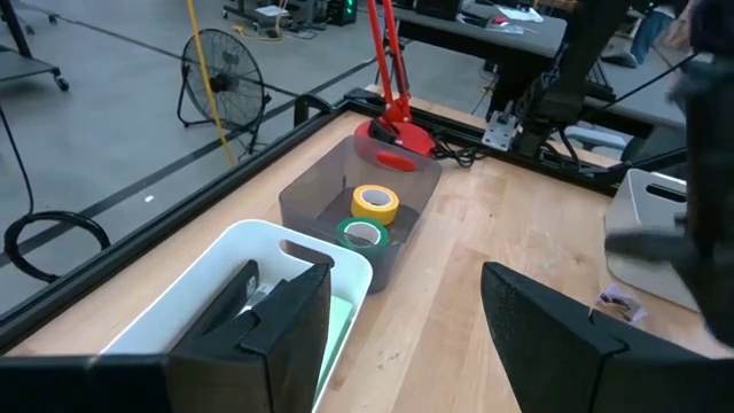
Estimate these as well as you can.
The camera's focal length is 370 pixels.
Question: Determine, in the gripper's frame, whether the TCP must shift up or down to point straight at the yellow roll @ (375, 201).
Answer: Down.

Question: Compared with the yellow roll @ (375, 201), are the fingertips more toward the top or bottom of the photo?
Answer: Bottom.

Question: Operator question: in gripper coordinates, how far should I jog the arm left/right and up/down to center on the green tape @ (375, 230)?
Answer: Left 0.005 m / down 0.117 m.

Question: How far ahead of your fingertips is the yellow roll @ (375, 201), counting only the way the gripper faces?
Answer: 0.376 m.

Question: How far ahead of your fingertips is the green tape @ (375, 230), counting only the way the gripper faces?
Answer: 0.310 m.

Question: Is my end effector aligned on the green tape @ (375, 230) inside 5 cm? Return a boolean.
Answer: False

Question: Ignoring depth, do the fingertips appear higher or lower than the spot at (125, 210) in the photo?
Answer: Lower.

